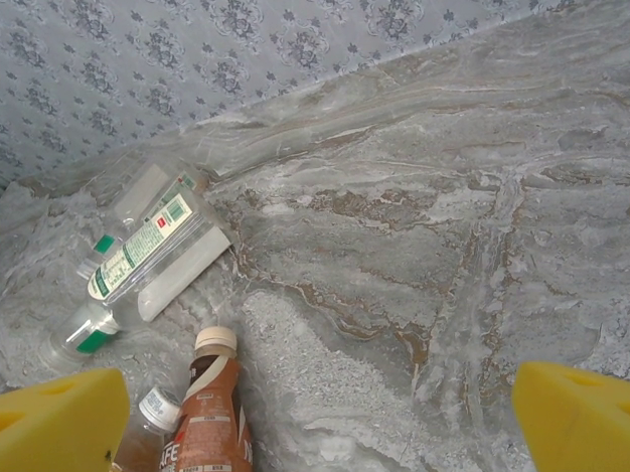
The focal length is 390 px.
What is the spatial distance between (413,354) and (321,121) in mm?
290

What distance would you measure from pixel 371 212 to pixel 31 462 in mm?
311

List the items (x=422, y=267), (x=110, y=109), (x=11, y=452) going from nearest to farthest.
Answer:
1. (x=11, y=452)
2. (x=422, y=267)
3. (x=110, y=109)

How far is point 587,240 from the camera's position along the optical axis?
0.878 ft

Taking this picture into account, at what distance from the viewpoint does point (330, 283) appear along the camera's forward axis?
1.084 ft

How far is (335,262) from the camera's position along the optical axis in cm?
34.0

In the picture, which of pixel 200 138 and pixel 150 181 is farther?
pixel 200 138

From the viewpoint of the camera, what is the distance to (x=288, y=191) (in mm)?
412

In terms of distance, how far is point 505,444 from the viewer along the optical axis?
224mm

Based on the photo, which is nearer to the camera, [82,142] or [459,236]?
[459,236]

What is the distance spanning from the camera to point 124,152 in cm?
60.9

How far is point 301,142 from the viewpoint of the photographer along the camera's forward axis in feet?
1.474

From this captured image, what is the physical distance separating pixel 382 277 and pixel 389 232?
42mm

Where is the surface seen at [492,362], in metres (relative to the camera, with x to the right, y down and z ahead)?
(0.114, 0.081, 0.250)

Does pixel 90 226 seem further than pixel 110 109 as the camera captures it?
No

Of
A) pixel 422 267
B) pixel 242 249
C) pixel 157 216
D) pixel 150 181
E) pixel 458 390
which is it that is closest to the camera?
pixel 458 390

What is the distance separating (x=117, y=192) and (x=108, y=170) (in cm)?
7.2

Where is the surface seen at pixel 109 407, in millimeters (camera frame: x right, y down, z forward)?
(-46, 38, 87)

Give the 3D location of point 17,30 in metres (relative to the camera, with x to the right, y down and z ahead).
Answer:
(-0.379, -0.262, 0.498)

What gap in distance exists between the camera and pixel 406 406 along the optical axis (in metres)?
0.256

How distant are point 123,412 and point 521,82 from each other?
413 millimetres

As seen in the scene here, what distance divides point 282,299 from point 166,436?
13.3 centimetres

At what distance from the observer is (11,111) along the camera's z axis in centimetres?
60.7
